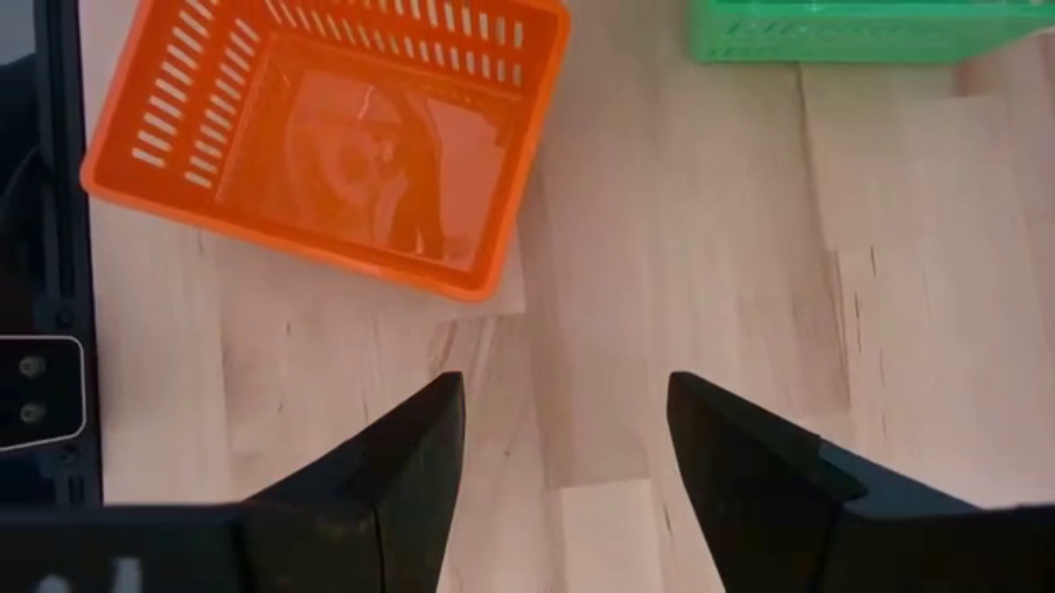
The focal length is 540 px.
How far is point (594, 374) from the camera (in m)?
0.23
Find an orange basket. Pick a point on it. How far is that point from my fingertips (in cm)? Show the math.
Where the fingertips would meet: pixel (579, 392), depth ≈ 10.9 cm
Orange basket: pixel (330, 149), depth ≈ 23.9 cm
Ahead = object depth - fingertip depth = 23.9 - 10.9 = 13.0 cm
Right of the fingertips ≈ -9.8 cm
Down from the fingertips ≈ -8.6 cm
Distance = sqrt(ahead^2 + right^2 + down^2) = sqrt(13.0^2 + (-9.8)^2 + (-8.6)^2) = 18.4 cm
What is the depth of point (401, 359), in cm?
23.4
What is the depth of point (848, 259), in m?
0.24
